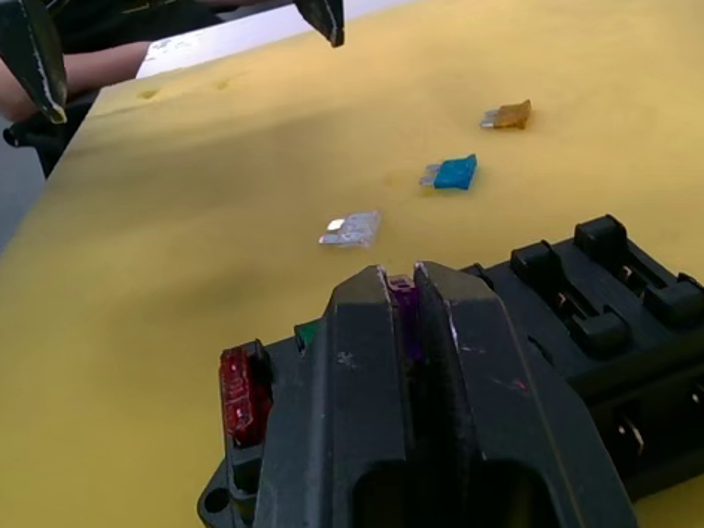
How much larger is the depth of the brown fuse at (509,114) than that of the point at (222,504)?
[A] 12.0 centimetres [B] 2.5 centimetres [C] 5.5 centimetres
[A] 12.0 centimetres
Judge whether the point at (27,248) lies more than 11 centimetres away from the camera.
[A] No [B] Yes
[B] Yes
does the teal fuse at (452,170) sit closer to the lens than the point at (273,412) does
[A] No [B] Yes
[A] No
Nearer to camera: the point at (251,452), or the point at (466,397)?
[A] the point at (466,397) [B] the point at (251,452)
[A] the point at (466,397)
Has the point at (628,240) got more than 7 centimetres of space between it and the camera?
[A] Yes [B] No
[A] Yes
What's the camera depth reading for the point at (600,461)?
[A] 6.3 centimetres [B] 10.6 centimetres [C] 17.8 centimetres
[A] 6.3 centimetres
